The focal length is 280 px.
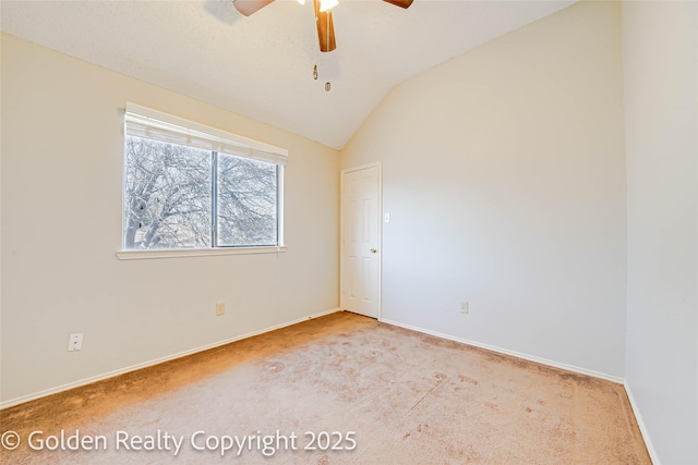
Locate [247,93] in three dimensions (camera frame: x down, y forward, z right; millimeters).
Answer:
(-1384, 2729, -1011)

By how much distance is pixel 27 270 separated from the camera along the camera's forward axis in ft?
5.93

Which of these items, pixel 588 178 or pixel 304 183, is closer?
pixel 588 178

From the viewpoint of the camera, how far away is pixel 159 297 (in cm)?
237

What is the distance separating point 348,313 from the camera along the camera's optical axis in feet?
12.8

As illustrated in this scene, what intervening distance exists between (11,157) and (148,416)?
186 centimetres

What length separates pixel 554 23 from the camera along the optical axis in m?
2.32

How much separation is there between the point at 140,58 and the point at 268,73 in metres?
1.01

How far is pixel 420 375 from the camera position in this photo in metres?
2.16

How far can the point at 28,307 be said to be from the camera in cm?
181

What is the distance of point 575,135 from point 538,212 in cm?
66

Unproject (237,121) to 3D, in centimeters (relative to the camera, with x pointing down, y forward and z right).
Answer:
(-117, 289, -118)

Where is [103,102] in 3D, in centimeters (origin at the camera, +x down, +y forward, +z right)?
(-99, 209, -187)

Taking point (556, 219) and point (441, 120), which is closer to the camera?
point (556, 219)

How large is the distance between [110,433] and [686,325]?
277 centimetres

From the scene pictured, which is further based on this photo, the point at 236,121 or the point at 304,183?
the point at 304,183

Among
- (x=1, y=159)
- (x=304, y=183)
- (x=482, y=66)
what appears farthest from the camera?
(x=304, y=183)

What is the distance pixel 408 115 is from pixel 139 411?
3596mm

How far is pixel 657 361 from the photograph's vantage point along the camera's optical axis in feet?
4.54

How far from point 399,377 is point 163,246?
2.30m

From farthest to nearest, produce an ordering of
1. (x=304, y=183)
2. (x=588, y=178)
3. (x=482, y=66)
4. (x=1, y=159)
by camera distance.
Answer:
(x=304, y=183), (x=482, y=66), (x=588, y=178), (x=1, y=159)

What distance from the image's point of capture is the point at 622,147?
2031mm

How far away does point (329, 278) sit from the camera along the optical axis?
12.9 ft
